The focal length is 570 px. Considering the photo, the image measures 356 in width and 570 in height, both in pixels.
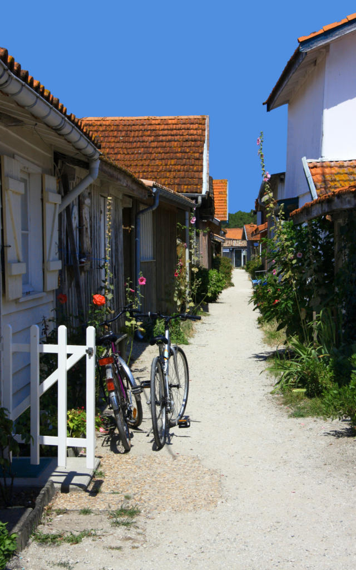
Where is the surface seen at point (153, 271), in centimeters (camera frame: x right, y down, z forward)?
(-54, -29, 1265)

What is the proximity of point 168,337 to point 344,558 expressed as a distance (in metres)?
2.68

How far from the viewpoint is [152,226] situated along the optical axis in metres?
12.6

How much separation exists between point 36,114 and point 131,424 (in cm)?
302

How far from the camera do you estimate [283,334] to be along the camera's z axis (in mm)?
11102

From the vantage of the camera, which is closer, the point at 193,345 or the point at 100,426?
the point at 100,426

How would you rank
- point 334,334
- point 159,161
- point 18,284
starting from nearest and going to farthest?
point 18,284 → point 334,334 → point 159,161

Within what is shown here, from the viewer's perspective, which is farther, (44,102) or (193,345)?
(193,345)

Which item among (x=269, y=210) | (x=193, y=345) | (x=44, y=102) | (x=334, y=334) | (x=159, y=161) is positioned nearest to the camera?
(x=44, y=102)

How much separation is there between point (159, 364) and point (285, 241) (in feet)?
10.9

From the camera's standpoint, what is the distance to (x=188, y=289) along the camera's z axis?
44.4ft

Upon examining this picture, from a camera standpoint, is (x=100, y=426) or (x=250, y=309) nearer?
(x=100, y=426)

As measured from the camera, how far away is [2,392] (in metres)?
3.67

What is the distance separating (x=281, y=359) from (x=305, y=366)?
160 centimetres

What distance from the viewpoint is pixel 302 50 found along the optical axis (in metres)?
9.10

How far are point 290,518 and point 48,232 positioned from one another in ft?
10.6

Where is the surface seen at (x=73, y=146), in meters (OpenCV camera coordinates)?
(-0.87, -1.15, 4.71)

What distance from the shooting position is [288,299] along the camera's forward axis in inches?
296

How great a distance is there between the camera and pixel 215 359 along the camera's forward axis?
30.0ft

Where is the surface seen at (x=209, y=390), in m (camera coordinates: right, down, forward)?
(0.40, 1.33, 7.16)

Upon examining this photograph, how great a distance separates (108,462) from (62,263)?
2249 mm

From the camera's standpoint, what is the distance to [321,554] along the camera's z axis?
3076 mm

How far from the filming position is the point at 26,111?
150 inches
